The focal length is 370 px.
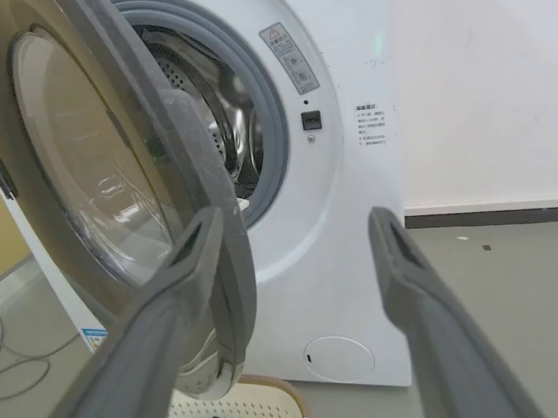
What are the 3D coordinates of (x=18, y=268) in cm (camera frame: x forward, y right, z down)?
(116.1, -82.8, 18.9)

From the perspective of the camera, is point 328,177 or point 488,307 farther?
point 488,307

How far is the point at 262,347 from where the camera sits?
619 mm

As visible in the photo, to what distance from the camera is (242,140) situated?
0.492 meters

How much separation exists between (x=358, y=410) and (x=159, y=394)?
0.640 meters

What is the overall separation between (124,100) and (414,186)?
880mm

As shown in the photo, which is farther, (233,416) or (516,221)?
(516,221)

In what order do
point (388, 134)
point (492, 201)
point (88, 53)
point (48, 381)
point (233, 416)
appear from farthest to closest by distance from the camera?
point (492, 201) > point (48, 381) > point (233, 416) > point (388, 134) > point (88, 53)

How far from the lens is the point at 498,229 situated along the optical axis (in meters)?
0.948

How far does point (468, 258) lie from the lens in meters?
0.875

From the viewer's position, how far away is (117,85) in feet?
0.609

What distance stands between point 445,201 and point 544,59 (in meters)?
0.393

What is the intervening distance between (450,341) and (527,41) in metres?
0.925

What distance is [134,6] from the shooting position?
40.5 cm

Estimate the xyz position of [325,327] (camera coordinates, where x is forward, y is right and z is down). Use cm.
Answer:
(56.7, 7.2, 18.5)

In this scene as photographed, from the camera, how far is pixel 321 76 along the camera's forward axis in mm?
398

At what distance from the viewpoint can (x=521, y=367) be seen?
1.971ft

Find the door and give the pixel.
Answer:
(60, 155)
